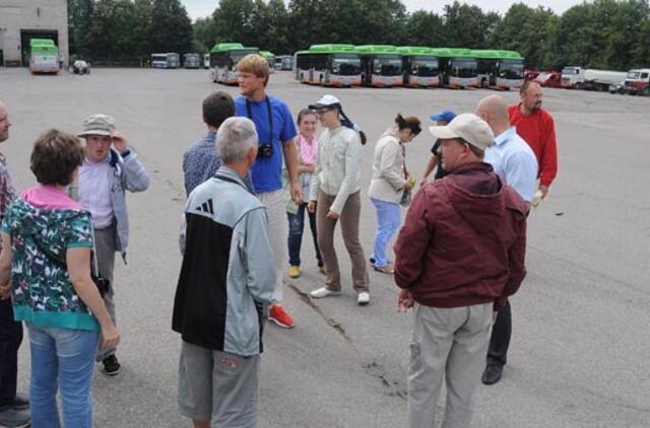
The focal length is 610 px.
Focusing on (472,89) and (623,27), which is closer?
(472,89)

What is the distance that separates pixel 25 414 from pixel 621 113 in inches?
1358

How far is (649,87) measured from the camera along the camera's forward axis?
56625mm

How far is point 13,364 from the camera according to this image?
379cm

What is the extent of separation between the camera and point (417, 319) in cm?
331

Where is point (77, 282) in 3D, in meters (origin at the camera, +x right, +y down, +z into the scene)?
(-1.19, 0.33, 2.95)

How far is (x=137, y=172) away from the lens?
426 centimetres

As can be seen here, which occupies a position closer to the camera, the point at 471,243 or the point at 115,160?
the point at 471,243

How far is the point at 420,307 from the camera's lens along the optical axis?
3297 mm

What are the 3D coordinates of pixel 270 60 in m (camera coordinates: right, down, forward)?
(-6.10, -17.27, 68.94)

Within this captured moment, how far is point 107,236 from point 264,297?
1.72 metres

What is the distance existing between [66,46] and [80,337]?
77658mm

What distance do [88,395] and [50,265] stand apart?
29.2 inches

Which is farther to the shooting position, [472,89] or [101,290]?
[472,89]

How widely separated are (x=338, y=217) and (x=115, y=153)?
230 centimetres

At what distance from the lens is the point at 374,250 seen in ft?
22.5

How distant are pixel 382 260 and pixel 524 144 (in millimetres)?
2545

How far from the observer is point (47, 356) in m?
3.15

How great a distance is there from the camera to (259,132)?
4.89m

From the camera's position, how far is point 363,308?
5.72 m

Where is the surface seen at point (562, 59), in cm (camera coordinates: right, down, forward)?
(3009, -1965, 7794)

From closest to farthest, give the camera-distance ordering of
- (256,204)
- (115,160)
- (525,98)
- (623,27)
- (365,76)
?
1. (256,204)
2. (115,160)
3. (525,98)
4. (365,76)
5. (623,27)

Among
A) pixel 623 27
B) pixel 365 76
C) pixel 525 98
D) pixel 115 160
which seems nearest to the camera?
pixel 115 160
